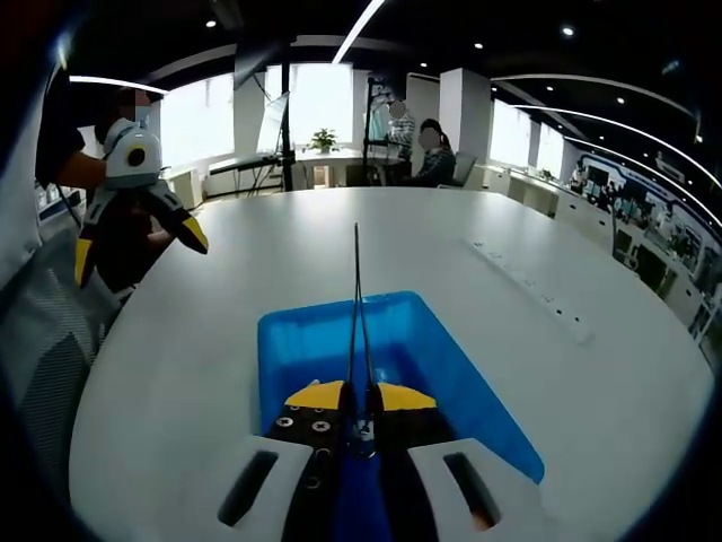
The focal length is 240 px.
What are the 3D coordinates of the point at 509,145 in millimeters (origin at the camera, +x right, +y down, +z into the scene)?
(3240, -2896, 3950)

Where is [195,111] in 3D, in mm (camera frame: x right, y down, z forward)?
(-2989, -2953, 2689)

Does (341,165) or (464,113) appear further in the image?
(464,113)

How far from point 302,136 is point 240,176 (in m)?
1.33

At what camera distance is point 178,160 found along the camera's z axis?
3043 mm

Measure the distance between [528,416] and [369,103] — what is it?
2077mm

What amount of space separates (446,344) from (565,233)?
0.75 meters

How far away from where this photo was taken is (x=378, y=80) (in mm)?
1462

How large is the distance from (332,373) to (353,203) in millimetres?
487

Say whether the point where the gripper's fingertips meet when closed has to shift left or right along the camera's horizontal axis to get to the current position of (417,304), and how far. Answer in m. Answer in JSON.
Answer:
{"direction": "right", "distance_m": 0.038}

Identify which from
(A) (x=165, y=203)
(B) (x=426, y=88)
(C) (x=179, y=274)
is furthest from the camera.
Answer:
(B) (x=426, y=88)

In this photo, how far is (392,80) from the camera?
1.38m

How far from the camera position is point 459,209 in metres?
0.60

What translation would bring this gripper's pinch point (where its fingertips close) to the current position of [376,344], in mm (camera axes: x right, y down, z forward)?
(8, -3, 72)

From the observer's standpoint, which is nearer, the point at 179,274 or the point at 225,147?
the point at 179,274

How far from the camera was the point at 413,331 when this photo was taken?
0.601 feet

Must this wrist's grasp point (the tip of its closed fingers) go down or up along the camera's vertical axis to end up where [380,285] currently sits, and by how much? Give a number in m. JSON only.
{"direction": "up", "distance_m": 0.051}

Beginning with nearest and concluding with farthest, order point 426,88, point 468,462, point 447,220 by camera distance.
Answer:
point 468,462, point 447,220, point 426,88

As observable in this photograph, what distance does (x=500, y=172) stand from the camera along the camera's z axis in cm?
251.3

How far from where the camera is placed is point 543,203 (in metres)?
2.42

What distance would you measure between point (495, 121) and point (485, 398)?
5569mm

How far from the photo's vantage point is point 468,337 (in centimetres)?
21.3

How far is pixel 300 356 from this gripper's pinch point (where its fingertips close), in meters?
0.07

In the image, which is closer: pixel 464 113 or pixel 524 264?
pixel 524 264

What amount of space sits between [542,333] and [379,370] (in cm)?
19.2

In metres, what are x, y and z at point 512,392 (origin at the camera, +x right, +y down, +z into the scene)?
(0.126, 0.098, 0.154)

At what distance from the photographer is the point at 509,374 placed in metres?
0.17
